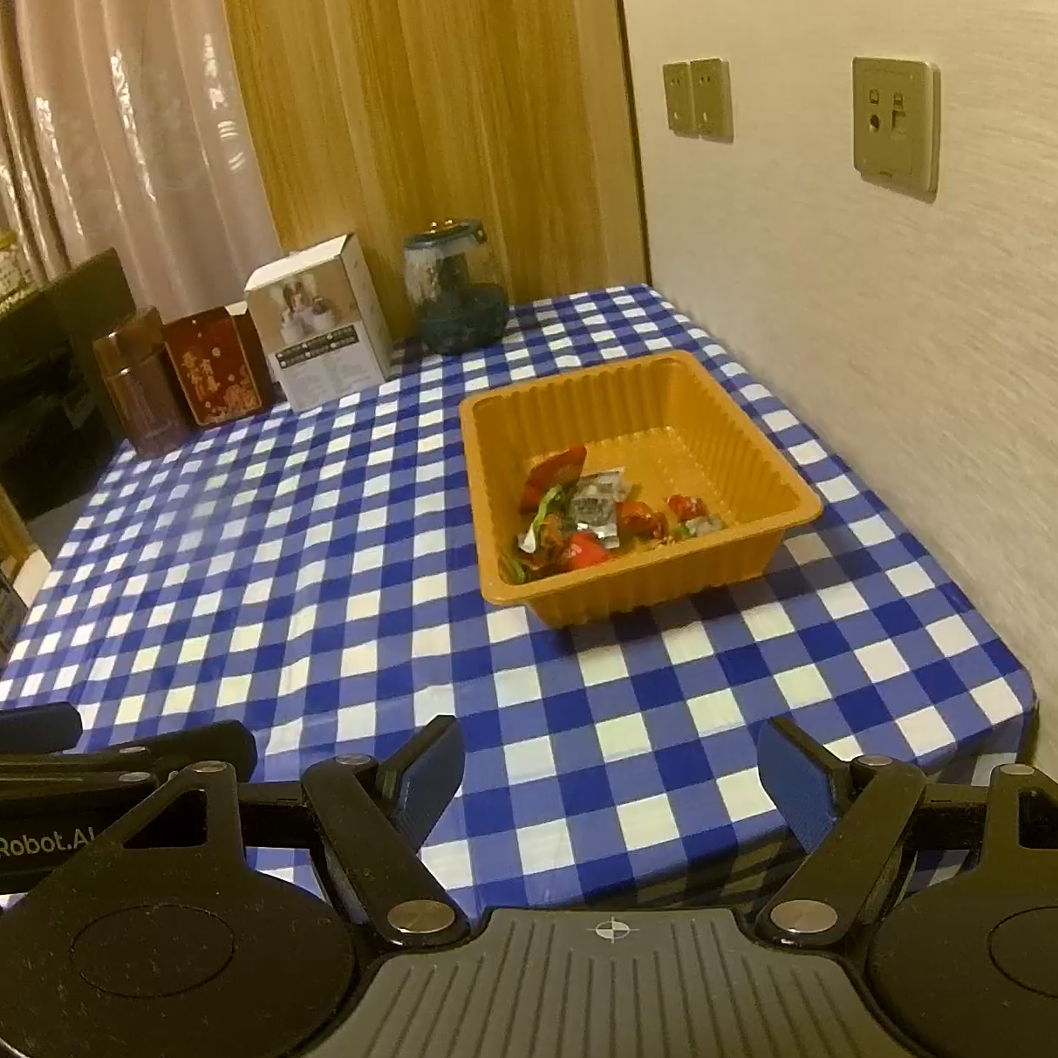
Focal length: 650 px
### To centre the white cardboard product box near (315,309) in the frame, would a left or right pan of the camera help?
left

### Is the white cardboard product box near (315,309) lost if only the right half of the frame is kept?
yes

